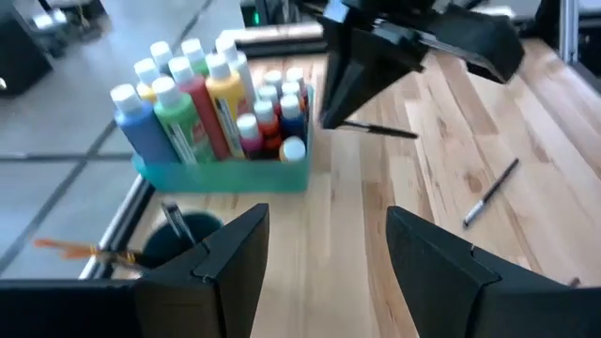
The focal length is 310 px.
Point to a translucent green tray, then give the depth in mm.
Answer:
(226, 176), 425 mm

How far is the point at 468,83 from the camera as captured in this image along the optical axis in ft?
1.889

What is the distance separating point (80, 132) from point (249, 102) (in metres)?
2.193

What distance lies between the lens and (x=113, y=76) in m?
2.596

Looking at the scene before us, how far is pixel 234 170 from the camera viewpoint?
1.351 feet

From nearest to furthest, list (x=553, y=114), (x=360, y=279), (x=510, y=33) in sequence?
(x=510, y=33) < (x=360, y=279) < (x=553, y=114)

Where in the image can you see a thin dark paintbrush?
(380, 130)

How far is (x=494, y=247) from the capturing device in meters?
0.350

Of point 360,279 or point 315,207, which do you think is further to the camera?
point 315,207

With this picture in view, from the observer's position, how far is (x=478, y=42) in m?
0.151

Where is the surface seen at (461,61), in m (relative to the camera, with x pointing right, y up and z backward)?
(0.333, 0.230, -0.631)

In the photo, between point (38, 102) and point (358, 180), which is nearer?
point (358, 180)

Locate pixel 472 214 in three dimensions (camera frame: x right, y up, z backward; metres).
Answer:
(0.215, -0.054, -0.381)

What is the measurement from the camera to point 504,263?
0.066 metres

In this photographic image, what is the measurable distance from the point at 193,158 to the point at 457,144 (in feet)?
1.301

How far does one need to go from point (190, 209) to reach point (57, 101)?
2.731 metres

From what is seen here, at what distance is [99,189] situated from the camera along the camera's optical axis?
1681mm

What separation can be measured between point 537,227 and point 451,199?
0.099 m

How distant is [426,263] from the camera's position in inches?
3.10
